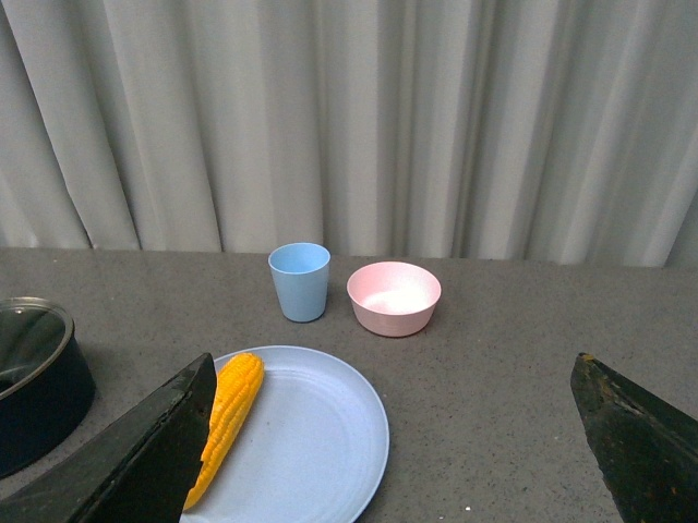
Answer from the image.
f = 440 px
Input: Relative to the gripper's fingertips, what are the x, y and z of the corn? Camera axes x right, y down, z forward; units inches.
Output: (-4.5, 3.4, 12.8)
